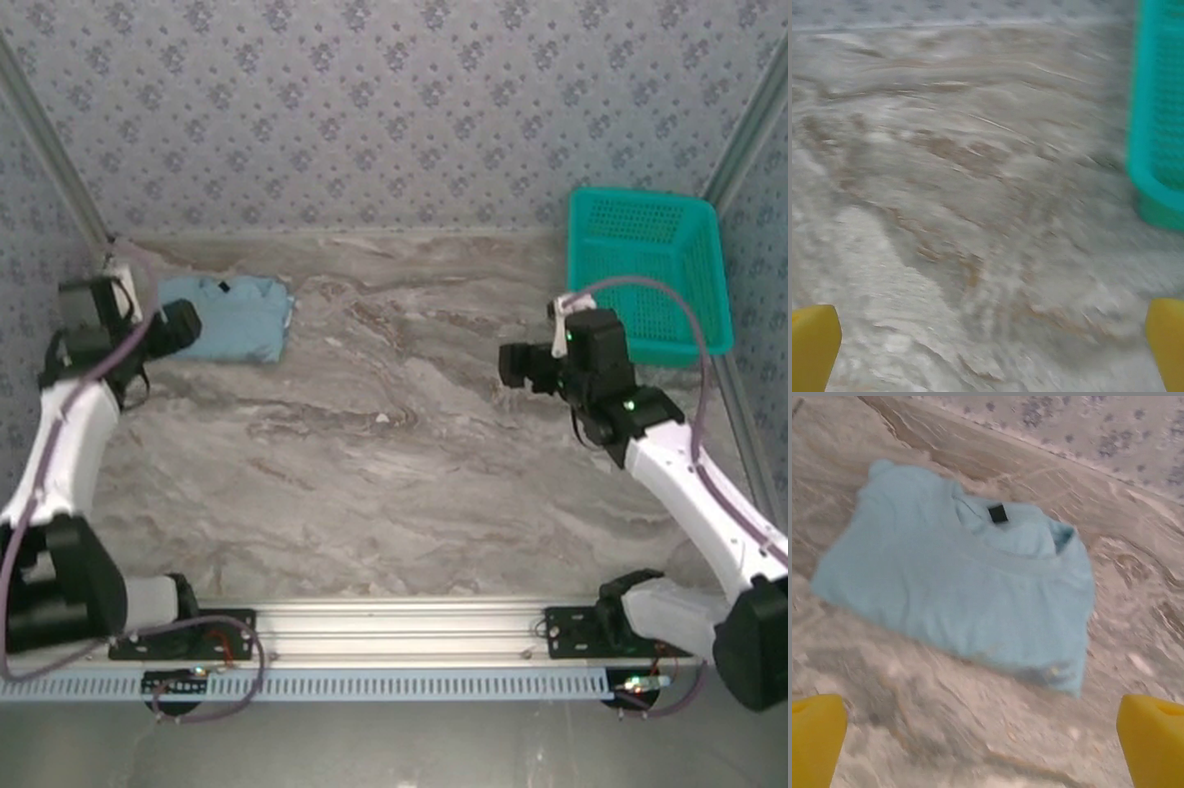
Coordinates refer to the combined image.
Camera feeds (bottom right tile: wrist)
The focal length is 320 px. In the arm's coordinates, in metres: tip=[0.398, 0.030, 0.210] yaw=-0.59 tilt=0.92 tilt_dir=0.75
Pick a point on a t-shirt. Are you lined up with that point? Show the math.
T-shirt: at (965, 592)
Going straight down, the gripper lands at: (916, 731)
Error right in the image ≈ 0.029 m
Error up in the image ≈ 0.111 m
Image right, in the arm's axes = (cos(yaw), sin(yaw)) = (cos(-0.59), sin(-0.59)) = (0.831, -0.556)
Image up, in the arm's axes = (-sin(yaw), cos(yaw)) = (0.556, 0.831)
Move = error right × image right + error up × image up = 0.029 × (0.831, -0.556) + 0.111 × (0.556, 0.831) = (0.086, 0.076) m
New position = tip + move = (0.398, 0.030) + (0.086, 0.076) = (0.484, 0.106) m
Length of the move = √(0.086² + 0.076²) = 0.115 m
Lined up (within 0.02 m)? 0.115 ≥ 0.02, so no
